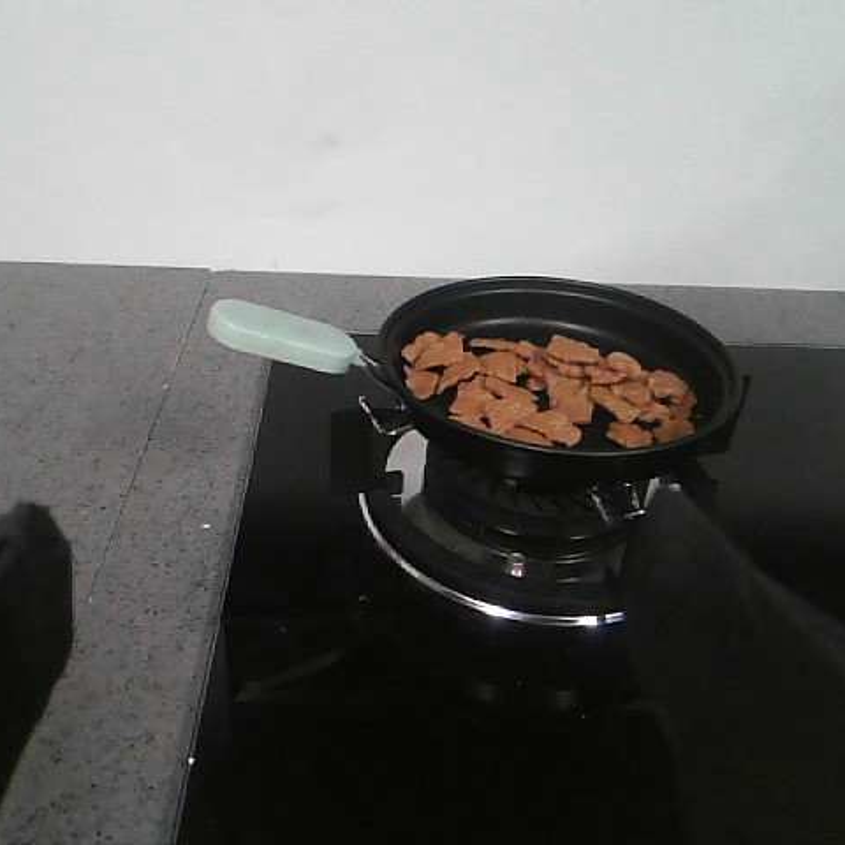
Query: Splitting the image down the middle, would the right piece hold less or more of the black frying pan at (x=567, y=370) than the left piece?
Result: More
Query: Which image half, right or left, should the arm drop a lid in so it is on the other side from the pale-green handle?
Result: Right
